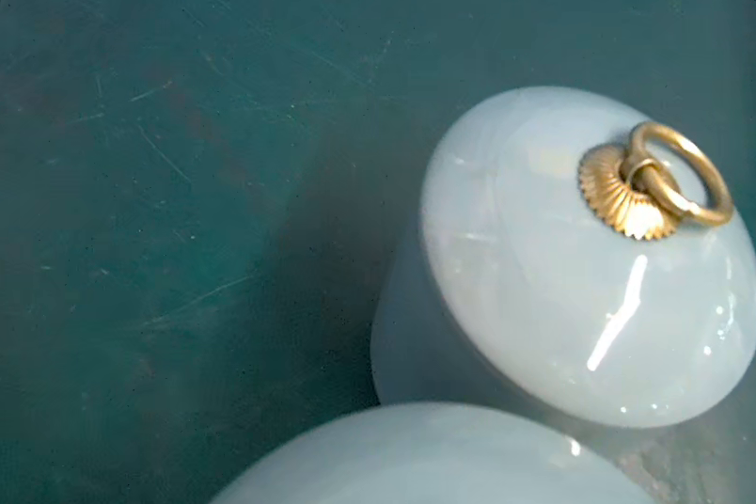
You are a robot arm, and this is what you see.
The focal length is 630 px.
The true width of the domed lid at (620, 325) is 7 centimetres.
